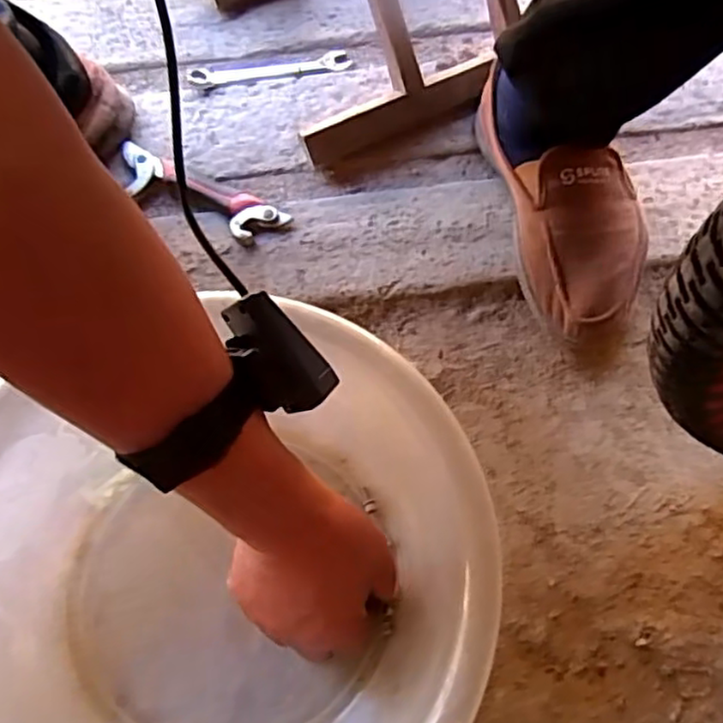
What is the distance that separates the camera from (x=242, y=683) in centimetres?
45.7

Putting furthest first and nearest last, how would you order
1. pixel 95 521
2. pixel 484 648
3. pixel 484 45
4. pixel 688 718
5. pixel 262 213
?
pixel 484 45
pixel 262 213
pixel 95 521
pixel 688 718
pixel 484 648

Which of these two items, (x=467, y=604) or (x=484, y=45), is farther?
(x=484, y=45)

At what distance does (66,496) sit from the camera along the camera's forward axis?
491 mm

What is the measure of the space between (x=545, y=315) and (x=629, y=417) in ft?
0.334

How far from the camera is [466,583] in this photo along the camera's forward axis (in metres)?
0.376

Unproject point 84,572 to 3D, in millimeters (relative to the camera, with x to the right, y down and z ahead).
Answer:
(-194, 151, 495)

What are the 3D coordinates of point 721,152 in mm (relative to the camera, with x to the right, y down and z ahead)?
(325, -187, 587)

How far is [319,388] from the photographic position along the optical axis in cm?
37.4

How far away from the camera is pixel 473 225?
0.567 m

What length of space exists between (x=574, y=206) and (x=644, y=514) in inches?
9.26

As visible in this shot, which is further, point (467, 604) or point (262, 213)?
point (262, 213)

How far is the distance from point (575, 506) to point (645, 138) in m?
0.348

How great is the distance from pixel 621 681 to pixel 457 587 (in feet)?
0.499

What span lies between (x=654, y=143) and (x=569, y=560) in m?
0.386

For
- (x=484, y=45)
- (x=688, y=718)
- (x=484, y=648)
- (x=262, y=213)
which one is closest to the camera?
(x=484, y=648)

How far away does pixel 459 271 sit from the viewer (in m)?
0.553

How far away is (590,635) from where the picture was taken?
448mm

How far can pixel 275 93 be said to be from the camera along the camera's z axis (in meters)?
0.656

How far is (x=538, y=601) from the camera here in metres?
0.461

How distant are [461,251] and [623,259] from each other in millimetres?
130

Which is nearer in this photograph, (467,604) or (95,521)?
(467,604)

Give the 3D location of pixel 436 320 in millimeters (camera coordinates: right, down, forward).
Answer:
(62, -33, 544)
